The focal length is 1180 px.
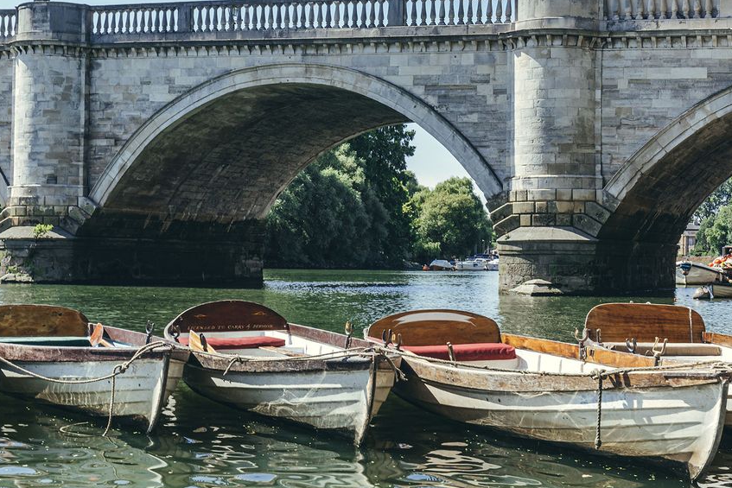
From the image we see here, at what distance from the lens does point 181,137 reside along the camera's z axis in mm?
26992

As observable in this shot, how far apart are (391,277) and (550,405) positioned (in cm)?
3614

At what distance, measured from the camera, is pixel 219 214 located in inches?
1278

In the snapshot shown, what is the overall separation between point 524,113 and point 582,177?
163cm

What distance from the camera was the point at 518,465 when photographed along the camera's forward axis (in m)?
8.19

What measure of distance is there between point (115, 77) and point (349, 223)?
76.2ft

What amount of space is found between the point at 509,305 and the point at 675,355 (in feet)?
34.0

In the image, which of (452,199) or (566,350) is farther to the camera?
(452,199)

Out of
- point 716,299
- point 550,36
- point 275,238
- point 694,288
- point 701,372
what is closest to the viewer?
point 701,372

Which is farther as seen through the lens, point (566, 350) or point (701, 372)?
point (566, 350)

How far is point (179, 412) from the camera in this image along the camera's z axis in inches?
400

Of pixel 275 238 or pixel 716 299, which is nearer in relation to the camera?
pixel 716 299

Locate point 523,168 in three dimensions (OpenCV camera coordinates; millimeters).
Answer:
(2975, -1424, 22517)

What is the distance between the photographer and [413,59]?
23600 mm

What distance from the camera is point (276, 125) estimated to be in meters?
28.8

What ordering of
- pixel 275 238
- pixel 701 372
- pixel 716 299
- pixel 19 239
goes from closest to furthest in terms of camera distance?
1. pixel 701 372
2. pixel 19 239
3. pixel 716 299
4. pixel 275 238

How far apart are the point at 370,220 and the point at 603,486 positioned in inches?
1701

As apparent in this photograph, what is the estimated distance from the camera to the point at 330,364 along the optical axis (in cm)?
888

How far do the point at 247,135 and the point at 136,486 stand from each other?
21.9 m

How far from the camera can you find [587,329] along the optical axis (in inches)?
421

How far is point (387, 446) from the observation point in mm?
8764

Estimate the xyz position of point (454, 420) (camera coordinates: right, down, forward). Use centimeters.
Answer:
(70, 139, 939)

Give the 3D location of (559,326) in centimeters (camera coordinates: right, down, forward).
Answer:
(282, 120, 1734)
